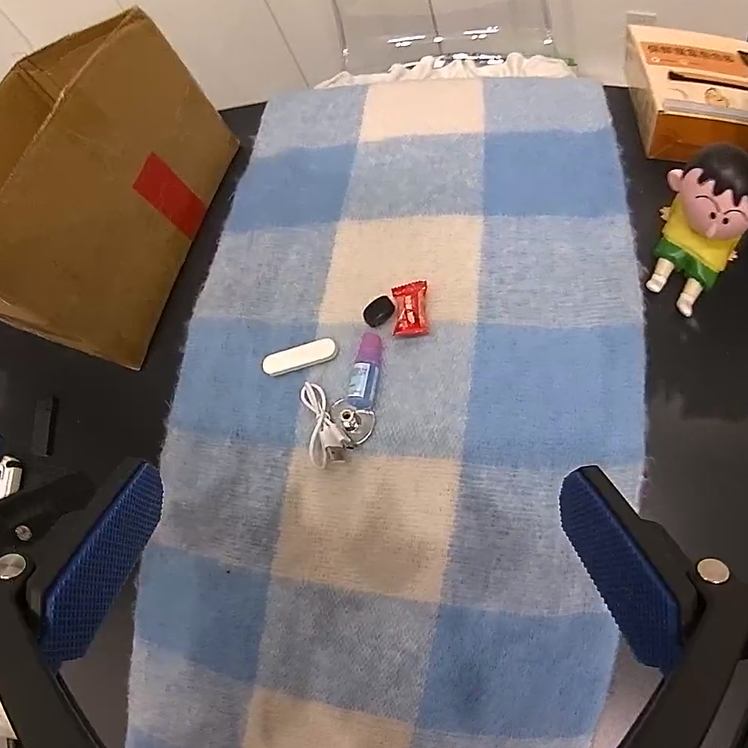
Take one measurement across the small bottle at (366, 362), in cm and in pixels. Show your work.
Physical span ≈ 5.9 cm
Edge pixels: (357, 408), (373, 333)
Apparent span = √((373 - 357)² + (408 - 333)²) = 77 px
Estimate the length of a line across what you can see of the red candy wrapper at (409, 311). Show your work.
Physical span ≈ 4.2 cm
Edge pixels: (409, 282), (410, 336)
Apparent span = √((410 - 409)² + (336 - 282)²) = 54 px
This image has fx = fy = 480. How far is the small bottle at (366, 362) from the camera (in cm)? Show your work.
Distance = focal length · physical span / apparent span = 480 · 5.9 / 77 = 36.8 cm
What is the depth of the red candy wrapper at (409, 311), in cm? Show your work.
Distance = focal length · physical span / apparent span = 480 · 4.2 / 54 = 37.3 cm
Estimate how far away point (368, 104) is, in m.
0.480
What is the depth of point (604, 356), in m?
0.316
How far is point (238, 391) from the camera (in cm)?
38.9
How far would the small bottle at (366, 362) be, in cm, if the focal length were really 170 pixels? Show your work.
Distance = focal length · physical span / apparent span = 170 · 5.9 / 77 = 13.0 cm
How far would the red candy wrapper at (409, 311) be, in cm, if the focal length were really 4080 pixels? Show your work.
Distance = focal length · physical span / apparent span = 4080 · 4.2 / 54 = 317.3 cm
